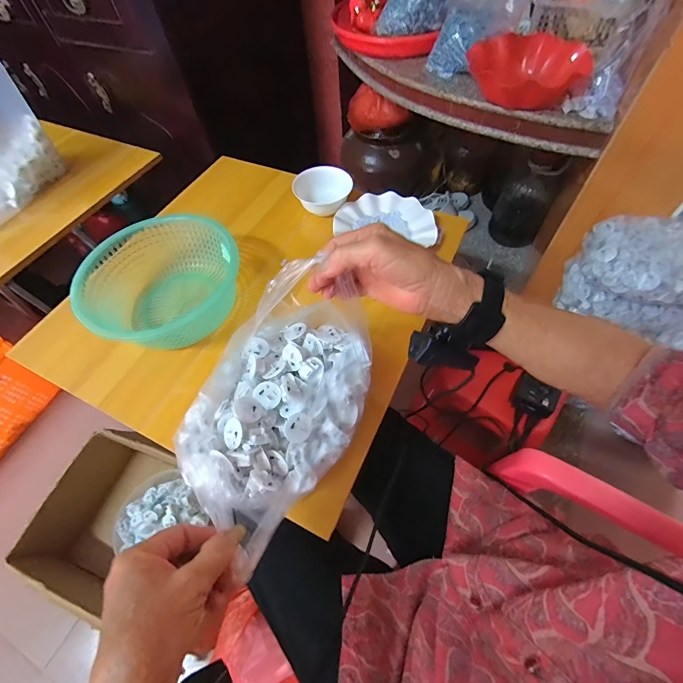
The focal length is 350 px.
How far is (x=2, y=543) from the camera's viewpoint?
0.934 m

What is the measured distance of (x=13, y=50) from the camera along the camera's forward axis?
102.0 centimetres

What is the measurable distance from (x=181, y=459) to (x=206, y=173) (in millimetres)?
702

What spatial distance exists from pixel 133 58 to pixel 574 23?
97.4 centimetres

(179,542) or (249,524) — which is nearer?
(179,542)

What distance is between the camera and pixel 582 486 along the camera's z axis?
16.78 inches

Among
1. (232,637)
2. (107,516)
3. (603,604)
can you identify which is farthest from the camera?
(107,516)

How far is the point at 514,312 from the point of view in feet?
1.033

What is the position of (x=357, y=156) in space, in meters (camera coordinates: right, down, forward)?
(0.054, -0.637, 1.208)

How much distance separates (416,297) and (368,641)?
390 mm

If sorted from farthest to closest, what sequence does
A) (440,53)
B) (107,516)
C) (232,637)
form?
(107,516)
(440,53)
(232,637)

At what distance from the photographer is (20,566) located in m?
0.728

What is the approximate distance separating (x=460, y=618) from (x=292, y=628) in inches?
7.91

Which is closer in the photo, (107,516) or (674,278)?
(674,278)

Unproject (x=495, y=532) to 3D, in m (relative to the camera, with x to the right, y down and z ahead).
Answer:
(0.193, 0.241, 0.440)

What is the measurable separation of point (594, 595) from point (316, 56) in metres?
1.490

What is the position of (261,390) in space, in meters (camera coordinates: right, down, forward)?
(-0.095, 0.058, 0.416)

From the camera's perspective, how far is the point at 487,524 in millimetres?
455

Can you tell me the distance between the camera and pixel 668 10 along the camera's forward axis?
1.873 ft

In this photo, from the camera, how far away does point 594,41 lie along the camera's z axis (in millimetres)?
723

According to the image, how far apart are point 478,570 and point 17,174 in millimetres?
1100

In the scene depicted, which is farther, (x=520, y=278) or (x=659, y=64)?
(x=520, y=278)

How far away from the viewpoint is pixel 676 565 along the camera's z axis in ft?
0.750
